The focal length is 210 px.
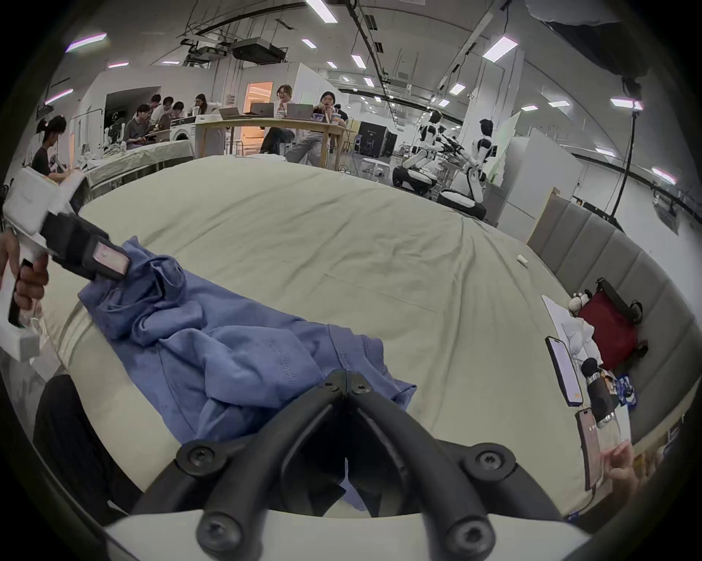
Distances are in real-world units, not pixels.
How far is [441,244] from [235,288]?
466mm

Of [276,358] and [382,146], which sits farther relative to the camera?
[382,146]

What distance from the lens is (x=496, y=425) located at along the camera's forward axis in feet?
0.532

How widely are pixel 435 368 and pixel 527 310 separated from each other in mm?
336

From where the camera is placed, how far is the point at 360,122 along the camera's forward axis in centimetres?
624.2

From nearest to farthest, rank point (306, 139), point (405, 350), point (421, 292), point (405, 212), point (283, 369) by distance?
1. point (283, 369)
2. point (405, 350)
3. point (421, 292)
4. point (405, 212)
5. point (306, 139)

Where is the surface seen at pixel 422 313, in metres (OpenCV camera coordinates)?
(0.103, 0.047, 0.285)

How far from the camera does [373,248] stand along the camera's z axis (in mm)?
398

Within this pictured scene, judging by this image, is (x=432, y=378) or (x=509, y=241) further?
(x=509, y=241)

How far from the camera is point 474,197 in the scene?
7.893 feet

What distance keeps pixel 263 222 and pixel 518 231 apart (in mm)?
3321

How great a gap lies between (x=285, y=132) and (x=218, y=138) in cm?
89.6

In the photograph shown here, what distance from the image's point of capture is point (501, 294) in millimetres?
381

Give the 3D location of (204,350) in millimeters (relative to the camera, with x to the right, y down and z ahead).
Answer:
(-97, 46, 111)

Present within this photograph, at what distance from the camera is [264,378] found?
0.351 feet

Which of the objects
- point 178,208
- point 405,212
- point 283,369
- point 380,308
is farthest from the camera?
point 405,212

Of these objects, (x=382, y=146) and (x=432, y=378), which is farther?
(x=382, y=146)

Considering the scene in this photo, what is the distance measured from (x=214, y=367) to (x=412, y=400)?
179 millimetres

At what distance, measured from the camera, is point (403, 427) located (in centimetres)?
6.1

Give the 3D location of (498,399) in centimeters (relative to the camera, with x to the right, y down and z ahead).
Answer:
(18.5, 14.9, 19.0)

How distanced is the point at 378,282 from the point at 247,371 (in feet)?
0.791

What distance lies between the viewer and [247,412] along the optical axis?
10.0 cm

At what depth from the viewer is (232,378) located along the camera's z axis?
10.2cm
